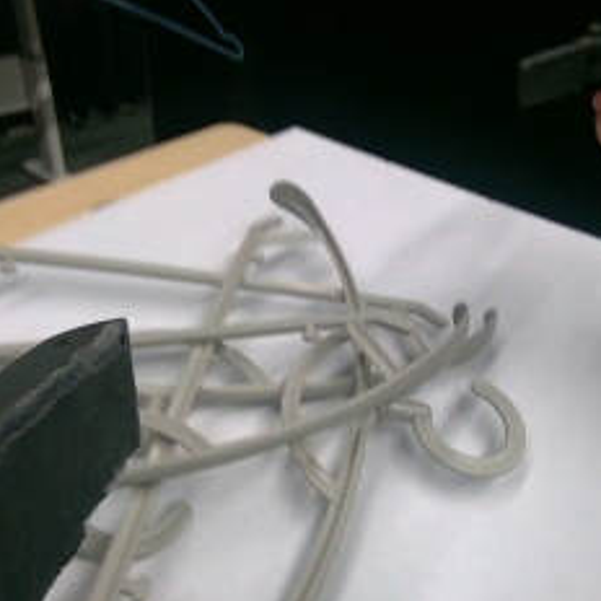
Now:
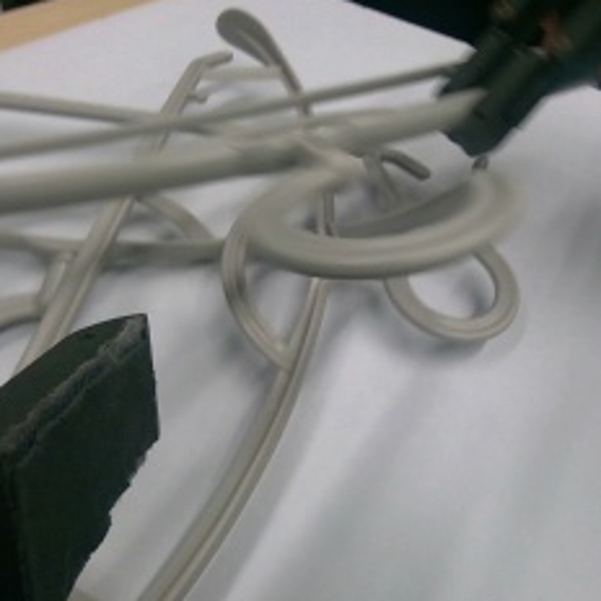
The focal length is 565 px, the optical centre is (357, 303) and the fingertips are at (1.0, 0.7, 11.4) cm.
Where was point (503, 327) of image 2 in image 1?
[515, 462]
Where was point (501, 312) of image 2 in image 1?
[512, 448]
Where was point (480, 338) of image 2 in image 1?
[496, 473]
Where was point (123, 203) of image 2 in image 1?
[203, 357]
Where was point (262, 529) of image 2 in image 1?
out of view
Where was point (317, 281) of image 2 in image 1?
[359, 421]
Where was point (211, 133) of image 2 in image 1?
[268, 291]
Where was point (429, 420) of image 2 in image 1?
[455, 549]
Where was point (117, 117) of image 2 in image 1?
[190, 277]
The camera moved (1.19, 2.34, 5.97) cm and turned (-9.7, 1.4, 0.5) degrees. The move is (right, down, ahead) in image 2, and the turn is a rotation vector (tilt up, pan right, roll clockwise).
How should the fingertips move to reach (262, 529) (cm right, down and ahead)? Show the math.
Same point in image 1: out of view, so can't triangulate
Estimated depth: about 19.3 cm
Right of the camera = (x - centre x) * depth / focal length = (262 - 357) * 19.3 / 565 = -3.2 cm
Down from the camera = (y - centre y) * depth / focal length = (529 - 303) * 19.3 / 565 = 7.7 cm
From the fingertips = (right, down, depth) - fingertips = (-3.2, 7.7, 19.3) - (1.0, 0.7, 11.4) = (-4.2, 7.0, 7.9) cm
Between the fingers? no
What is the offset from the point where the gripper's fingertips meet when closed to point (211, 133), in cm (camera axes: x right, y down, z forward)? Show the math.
Same point in image 1: (268, 291)
Lens distortion: small
Without the rotation = (268, 291) rotated by (9.7, -1.4, -0.5) degrees = (251, 195)
Parallax in y = 195 - 133 = 62 px
Pixels from centre = 195 - 303 = -108 px
Depth = (focal length * move down - pixels from centre * move ahead) / parallax = (565 * 2.34 - (-108) * 5.97) / 62 = (1322.1 - (-644.76)) / 62 = 1966.86 / 62 = 31.7 cm
Right of the camera: about -8.3 cm
Down from the camera: about -9.6 cm
From the fingertips = (right, down, depth) - fingertips = (-8.3, -9.6, 31.7) - (1.0, 0.7, 11.4) = (-9.3, -10.3, 20.3) cm
Between the fingers? no
